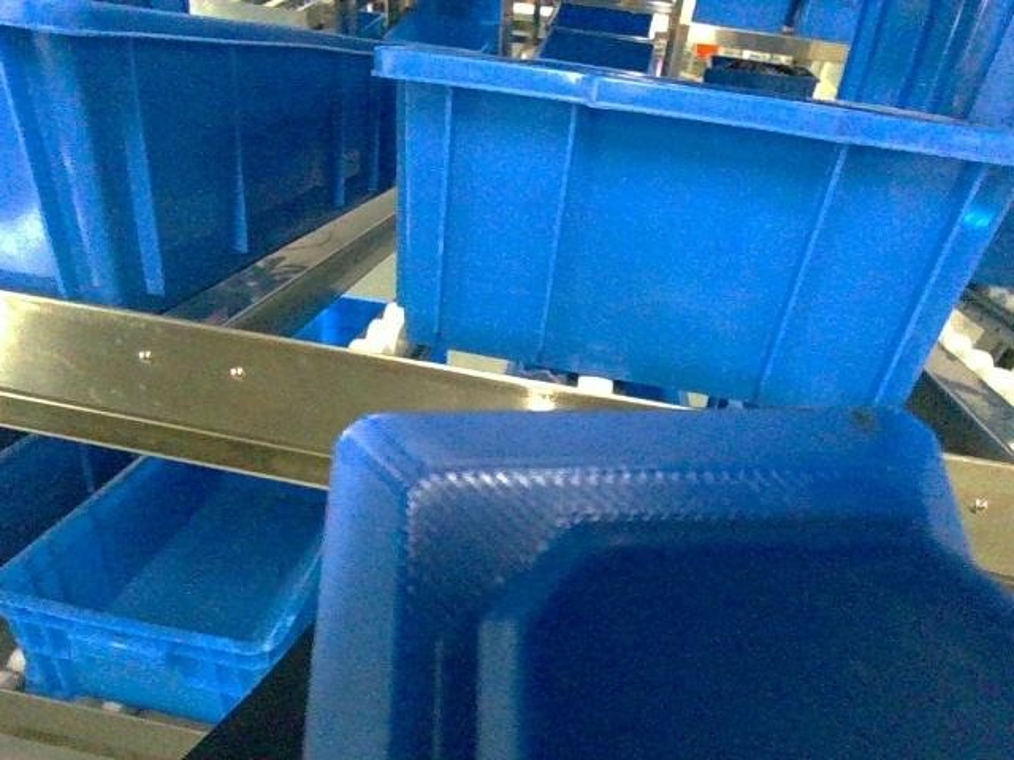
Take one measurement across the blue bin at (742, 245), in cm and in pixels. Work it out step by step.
True size ≈ 31.3 cm
Opposite edges: (399, 199), (969, 276)
Size in the image = √((969 - 399)² + (276 - 199)²) = 575 px
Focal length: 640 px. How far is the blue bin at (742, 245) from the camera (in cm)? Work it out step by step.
Distance = focal length · true size / size in the image = 640 · 31.3 / 575 = 34.8 cm
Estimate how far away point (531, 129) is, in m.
0.333
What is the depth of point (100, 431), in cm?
38.8
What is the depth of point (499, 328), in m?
0.393
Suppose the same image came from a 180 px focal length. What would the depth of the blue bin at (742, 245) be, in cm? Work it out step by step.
Distance = focal length · true size / size in the image = 180 · 31.3 / 575 = 9.8 cm
